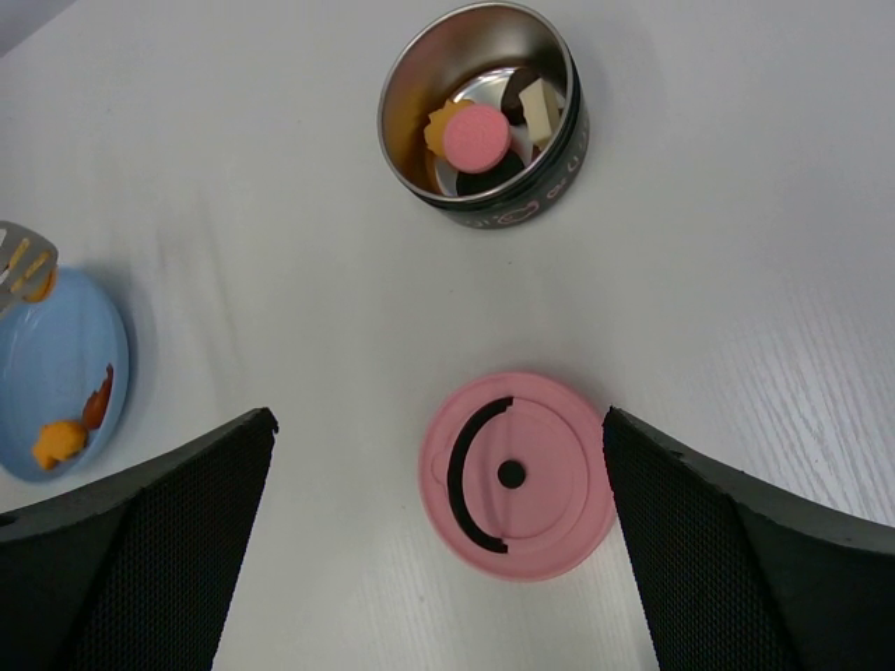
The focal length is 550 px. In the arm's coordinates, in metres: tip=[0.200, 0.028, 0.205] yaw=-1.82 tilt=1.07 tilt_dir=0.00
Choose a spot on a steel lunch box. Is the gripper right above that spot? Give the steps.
Steel lunch box: pixel (445, 70)
Going straight down, the gripper lands at: (566, 419)
Gap right in the image ≈ -0.066 m
Gap up in the image ≈ 0.218 m
Image right, in the arm's axes = (cos(yaw), sin(yaw)) = (cos(-1.82), sin(-1.82)) = (-0.247, -0.969)
Image up, in the arm's axes = (-sin(yaw), cos(yaw)) = (0.969, -0.247)
Move = gap right * image right + gap up * image up = -0.066 * (-0.247, -0.969) + 0.218 * (0.969, -0.247) = (0.228, 0.010) m
Target = tip + move = (0.200, 0.028) + (0.228, 0.010) = (0.428, 0.038) m
Length of the move = sqrt(0.228^2 + 0.010^2) = 0.228 m
Lined up (within 0.02 m)? 0.228 >= 0.02, so no
